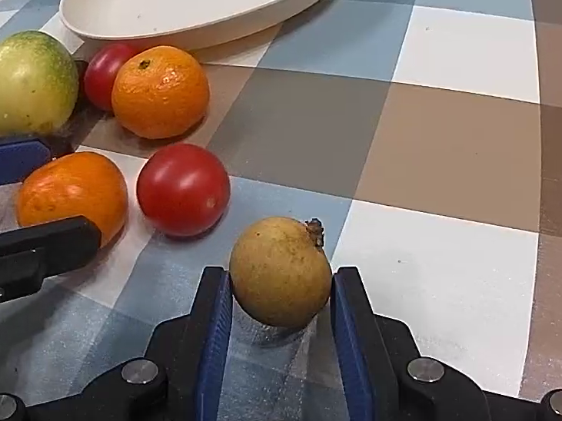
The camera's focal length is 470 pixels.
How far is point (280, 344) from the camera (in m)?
0.144
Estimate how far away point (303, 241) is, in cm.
12.2
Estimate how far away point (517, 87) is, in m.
0.198
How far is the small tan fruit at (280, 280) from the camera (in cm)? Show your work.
Actual size ≈ 3.0 cm
Endpoints: (280, 217), (280, 329)
Size in the image = 329 - 217 = 112 px
Depth = focal length * actual size / size in the image = 470 * 3.0 / 112 = 12.6 cm
